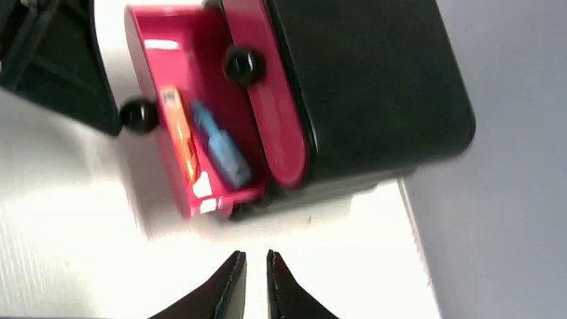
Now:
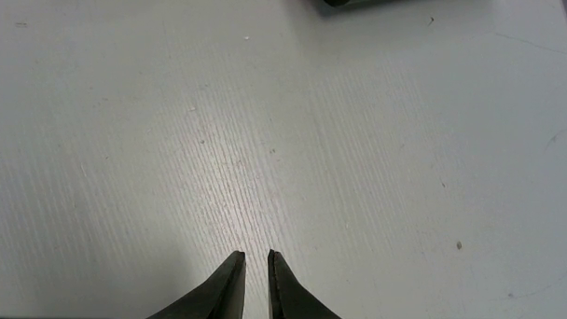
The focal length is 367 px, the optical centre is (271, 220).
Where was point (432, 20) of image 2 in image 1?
[310, 219]
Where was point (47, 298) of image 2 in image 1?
out of view
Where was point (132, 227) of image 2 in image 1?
out of view
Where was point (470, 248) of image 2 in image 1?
out of view
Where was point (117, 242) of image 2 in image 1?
out of view
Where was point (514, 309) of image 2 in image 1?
out of view
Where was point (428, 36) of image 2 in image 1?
[306, 232]
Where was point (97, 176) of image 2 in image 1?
out of view
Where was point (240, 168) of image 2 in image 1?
out of view
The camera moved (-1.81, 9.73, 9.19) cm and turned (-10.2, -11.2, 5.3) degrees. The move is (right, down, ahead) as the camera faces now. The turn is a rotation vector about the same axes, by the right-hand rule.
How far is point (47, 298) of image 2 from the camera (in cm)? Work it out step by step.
In image 1: out of view, so can't triangulate
Depth ~ 23.4 cm
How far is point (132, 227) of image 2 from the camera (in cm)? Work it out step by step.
In image 1: out of view, so can't triangulate
Depth ~ 25.1 cm
